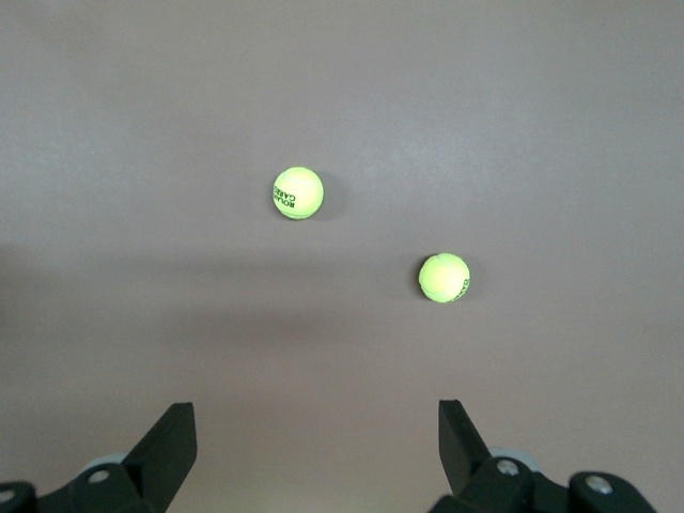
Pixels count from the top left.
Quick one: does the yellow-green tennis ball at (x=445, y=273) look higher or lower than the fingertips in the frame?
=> higher
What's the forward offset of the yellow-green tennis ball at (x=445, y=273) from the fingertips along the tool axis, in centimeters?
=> approx. 38.2 cm
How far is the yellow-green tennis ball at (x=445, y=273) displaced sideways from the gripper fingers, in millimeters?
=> right by 147 mm
